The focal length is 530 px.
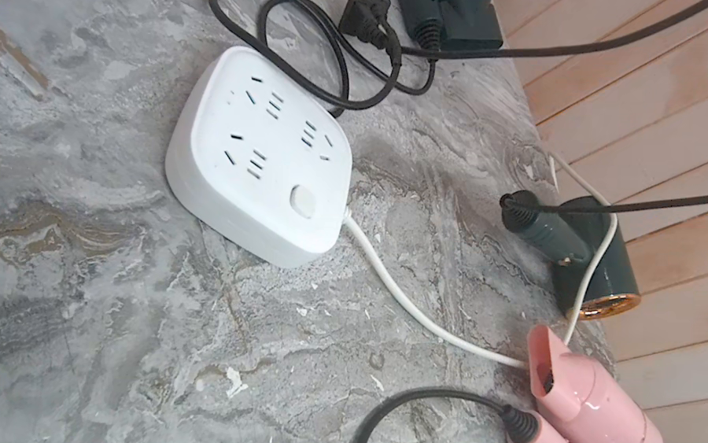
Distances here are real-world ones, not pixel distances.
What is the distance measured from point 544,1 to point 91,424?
0.711m

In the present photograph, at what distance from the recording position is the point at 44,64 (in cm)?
24.9

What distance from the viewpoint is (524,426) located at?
379 mm

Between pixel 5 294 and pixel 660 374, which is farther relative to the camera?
pixel 660 374

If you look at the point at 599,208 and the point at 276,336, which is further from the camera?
the point at 599,208

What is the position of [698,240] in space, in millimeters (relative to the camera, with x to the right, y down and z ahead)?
(411, 23, 611)

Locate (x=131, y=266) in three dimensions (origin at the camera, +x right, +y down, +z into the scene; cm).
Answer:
(-9.9, 2.0, 24.1)

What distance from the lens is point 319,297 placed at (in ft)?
1.025

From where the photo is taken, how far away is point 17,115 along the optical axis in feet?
0.762

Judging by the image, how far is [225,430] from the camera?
242 millimetres

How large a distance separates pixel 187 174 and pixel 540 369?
0.306m

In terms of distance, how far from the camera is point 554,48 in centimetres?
70.6

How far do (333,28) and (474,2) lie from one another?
0.586 ft

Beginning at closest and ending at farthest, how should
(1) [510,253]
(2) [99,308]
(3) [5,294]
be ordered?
(3) [5,294] → (2) [99,308] → (1) [510,253]

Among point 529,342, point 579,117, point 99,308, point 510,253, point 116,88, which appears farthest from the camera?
point 579,117

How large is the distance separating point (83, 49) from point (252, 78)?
79 millimetres

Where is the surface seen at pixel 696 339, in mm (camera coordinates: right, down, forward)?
(417, 136, 614)

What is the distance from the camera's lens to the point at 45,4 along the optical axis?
26.0 centimetres

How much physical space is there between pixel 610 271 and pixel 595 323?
130 millimetres

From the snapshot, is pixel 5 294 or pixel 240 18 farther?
pixel 240 18

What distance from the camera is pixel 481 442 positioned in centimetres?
37.3

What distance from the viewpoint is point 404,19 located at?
0.497 meters

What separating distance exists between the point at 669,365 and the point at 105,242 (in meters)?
0.662
